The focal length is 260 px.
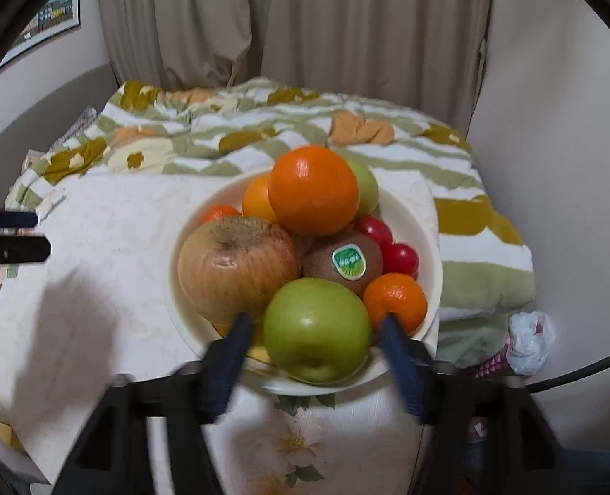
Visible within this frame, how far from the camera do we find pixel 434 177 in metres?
0.59

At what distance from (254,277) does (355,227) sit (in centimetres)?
10.0

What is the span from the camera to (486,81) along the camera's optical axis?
2.293 feet

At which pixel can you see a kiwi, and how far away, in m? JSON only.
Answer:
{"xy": [344, 261], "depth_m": 0.145}

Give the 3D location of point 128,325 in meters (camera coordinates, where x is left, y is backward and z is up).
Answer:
(0.145, -0.163, -0.062)

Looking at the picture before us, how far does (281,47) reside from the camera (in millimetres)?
975

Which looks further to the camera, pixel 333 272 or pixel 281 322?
pixel 333 272

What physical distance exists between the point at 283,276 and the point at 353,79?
1.29 metres

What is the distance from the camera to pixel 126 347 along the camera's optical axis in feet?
0.49

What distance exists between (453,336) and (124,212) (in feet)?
1.82

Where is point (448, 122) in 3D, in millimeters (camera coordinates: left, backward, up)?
(-749, -1062, 666)

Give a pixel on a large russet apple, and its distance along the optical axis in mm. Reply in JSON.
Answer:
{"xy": [236, 267], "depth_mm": 118}

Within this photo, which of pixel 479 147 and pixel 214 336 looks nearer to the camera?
pixel 214 336

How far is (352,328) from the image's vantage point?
0.321 feet

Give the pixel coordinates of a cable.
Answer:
(584,373)

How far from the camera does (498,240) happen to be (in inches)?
12.82

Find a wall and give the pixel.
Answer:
(563, 137)

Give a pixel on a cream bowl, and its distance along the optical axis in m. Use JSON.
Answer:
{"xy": [433, 257], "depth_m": 0.164}

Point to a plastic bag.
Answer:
(530, 342)

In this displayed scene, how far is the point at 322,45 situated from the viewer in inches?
37.32

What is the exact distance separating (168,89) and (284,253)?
5.220ft

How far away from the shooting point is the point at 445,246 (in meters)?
0.36

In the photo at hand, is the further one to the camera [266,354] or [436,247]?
[436,247]
